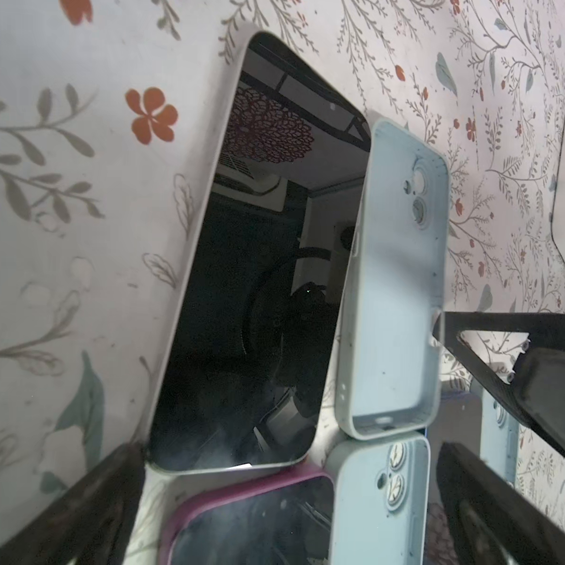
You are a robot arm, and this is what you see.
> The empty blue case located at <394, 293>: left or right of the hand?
Right, no doubt.
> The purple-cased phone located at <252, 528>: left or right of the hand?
Left, no doubt.
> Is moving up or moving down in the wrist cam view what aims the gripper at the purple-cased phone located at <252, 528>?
Move down in the image.
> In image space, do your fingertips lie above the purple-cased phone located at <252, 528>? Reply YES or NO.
YES.
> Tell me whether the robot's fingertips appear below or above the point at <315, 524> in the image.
The robot's fingertips appear above the point at <315, 524> in the image.
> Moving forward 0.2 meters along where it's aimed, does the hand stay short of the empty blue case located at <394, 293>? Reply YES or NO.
NO
